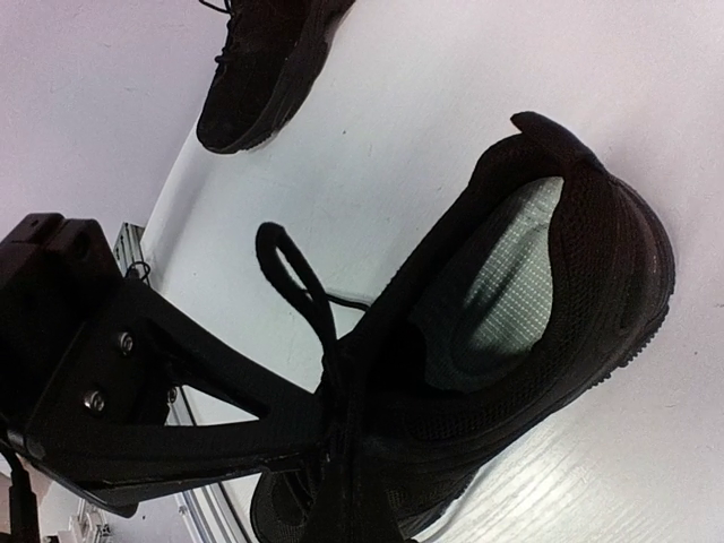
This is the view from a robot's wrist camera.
the surface at <635, 272> z distance from camera (metres): 0.097
distance from the surface at <213, 412> to the surface at <197, 300> (metres): 0.129
the surface at <197, 300> z distance from camera (metres): 0.417
distance camera to the surface at <578, 319> (metres): 0.091
direct distance the surface at <635, 272>–the surface at <572, 448> (metres): 0.104
the surface at <198, 502> / the surface at <578, 319> distance (metres): 0.402
farther one between the surface at <198, 502> and the surface at <572, 448>: surface at <198, 502>
farther target (the surface at <551, 465>, the surface at <213, 412>): surface at <213, 412>
